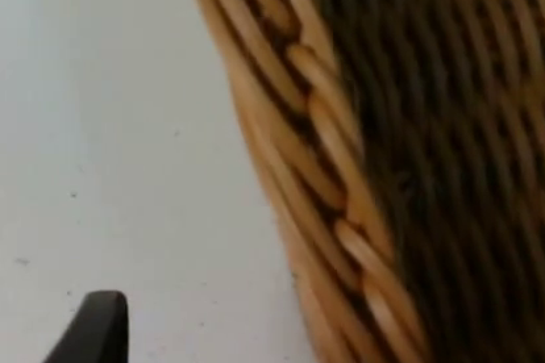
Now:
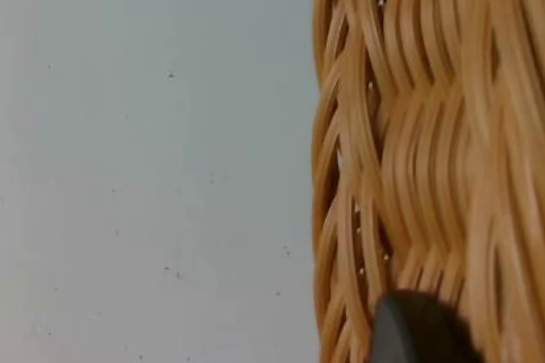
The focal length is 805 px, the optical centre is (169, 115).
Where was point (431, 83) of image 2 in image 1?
moved
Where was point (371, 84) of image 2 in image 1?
moved
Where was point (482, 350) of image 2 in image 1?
on the gripper
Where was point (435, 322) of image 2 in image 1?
on the gripper
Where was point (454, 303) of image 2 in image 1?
on the gripper
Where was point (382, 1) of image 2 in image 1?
moved
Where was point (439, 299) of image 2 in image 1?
on the gripper
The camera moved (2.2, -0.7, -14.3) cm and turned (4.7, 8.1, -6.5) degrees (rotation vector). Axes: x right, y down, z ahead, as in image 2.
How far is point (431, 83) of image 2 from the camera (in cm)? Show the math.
Match in image 1: it moved, so can't triangulate
Depth by eye ≈ 11.7 cm
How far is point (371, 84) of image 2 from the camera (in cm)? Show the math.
Match in image 1: it moved, so can't triangulate
Depth by eye ≈ 13.2 cm
